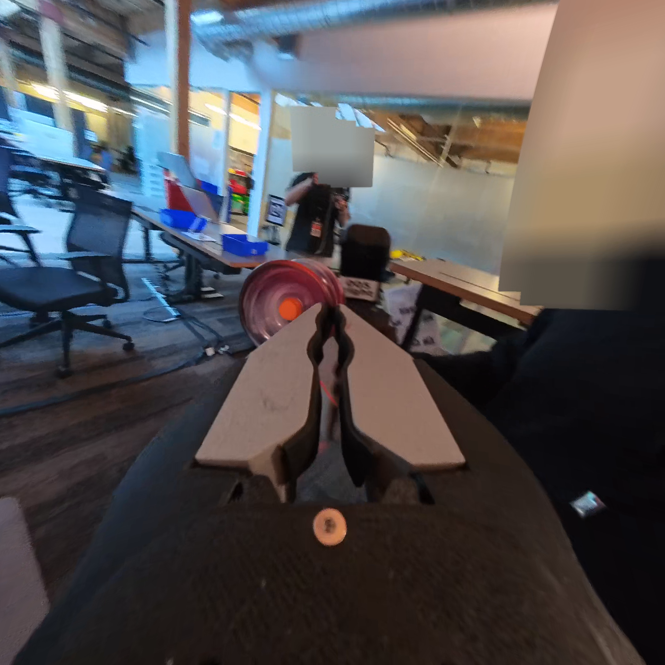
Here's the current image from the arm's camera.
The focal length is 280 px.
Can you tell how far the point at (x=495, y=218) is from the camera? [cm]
276.1

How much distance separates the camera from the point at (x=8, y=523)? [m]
0.423

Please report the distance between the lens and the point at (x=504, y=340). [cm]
40.2

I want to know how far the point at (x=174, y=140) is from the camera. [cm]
345.5

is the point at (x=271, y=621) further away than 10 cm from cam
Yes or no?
No

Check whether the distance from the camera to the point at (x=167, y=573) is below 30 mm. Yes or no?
No

